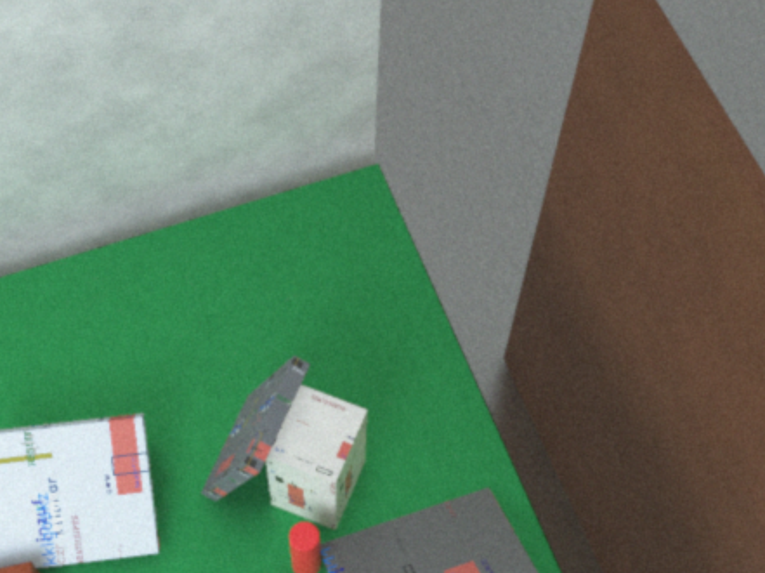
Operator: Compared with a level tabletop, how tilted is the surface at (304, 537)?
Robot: 1 deg
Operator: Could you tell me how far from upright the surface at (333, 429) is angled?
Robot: 90 deg
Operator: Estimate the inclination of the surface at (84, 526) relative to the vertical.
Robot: 55 deg
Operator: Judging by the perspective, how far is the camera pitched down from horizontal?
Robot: 61 deg
